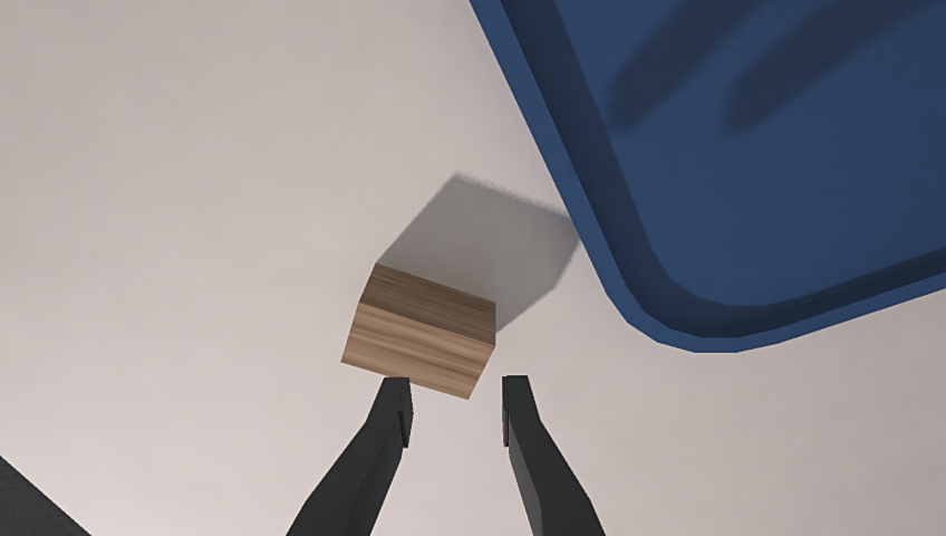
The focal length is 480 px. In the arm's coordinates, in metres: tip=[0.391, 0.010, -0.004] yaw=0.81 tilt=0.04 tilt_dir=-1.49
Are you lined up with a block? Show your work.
Block: at (421, 332)
Going straight down, the gripper lands at: (462, 336)
Error right in the image ≈ -0.015 m
Error up in the image ≈ 0.002 m
Image right, in the arm's axes = (cos(yaw), sin(yaw)) = (cos(0.81), sin(0.81)) = (0.689, 0.724)
Image up, in the arm's axes = (-sin(yaw), cos(yaw)) = (-0.724, 0.689)
Move = error right * image right + error up * image up = -0.015 * (0.689, 0.724) + 0.002 * (-0.724, 0.689) = (-0.012, -0.009) m
Target = tip + move = (0.391, 0.010) + (-0.012, -0.009) = (0.379, 0.001) m
Distance to move = sqrt((-0.012)^2 + (-0.009)^2) = 0.015 m
Lined up (within 0.02 m)? 0.015 < 0.02, so yes
